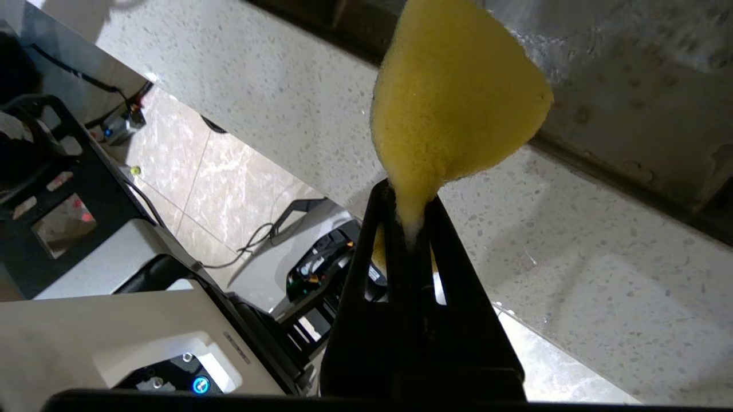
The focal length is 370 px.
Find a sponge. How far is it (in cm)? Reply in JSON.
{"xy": [452, 108], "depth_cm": 10.3}
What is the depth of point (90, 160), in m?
0.42
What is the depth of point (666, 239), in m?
0.21
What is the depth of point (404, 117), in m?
0.10
